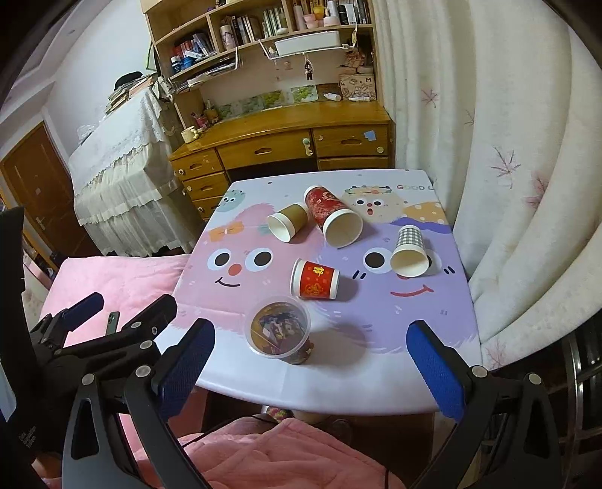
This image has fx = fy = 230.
How far back from the lens is the point at (136, 230)? In centimeters, please. No need to be exact. Reply in plain English.
In this image, the depth of the point at (136, 230) is roughly 143 centimetres.
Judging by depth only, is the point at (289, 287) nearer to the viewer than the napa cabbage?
This photo doesn't show any napa cabbage.
Distance from the point at (230, 262) to the brown cup at pixel (286, 223)? In centimeters, please. No need to be exact. Reply in plain English.
Straight-line distance, the brown cup at pixel (286, 223) to the point at (230, 262): 17 centimetres.
Find a tall red cup and give the pixel.
(333, 216)
Seen from the camera, which is farther off, the point at (181, 251) or the point at (177, 368)? Reply in plain English.
Seen from the camera, of the point at (181, 251) and the point at (177, 368) the further one is the point at (181, 251).
Give the pixel coordinates of the small red cup.
(315, 280)
Give the pixel coordinates of a checked cup.
(410, 246)
